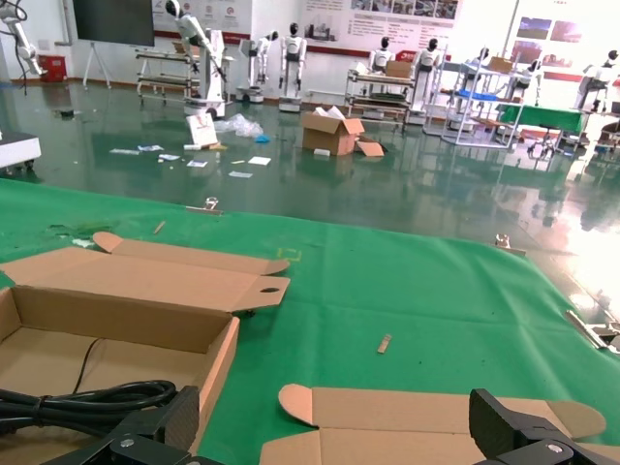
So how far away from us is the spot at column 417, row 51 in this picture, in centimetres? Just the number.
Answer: 526
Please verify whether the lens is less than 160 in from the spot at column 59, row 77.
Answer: No.
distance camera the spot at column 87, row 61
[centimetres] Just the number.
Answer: 581
